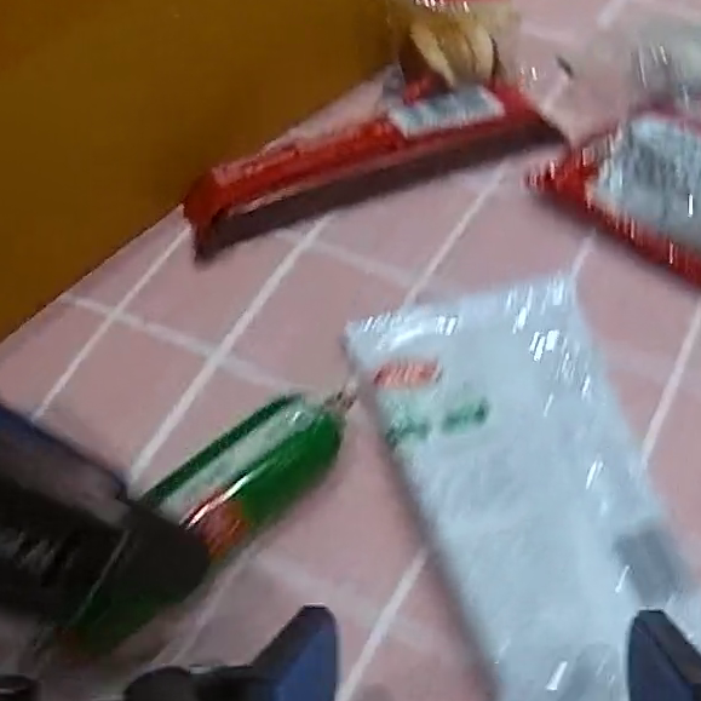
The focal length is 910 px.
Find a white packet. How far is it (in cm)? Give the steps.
Location: (515, 453)
Edge pixels: (444, 569), (658, 504)
Span in the image = sqrt((658 - 444)**2 + (569 - 504)**2) = 224 px
Physical span ~ 5.4 cm
Distance = focal length * physical span / span in the image = 910 * 5.4 / 224 = 21.9 cm
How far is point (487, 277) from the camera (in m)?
0.263
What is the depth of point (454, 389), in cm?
23.4
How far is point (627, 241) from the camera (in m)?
0.268
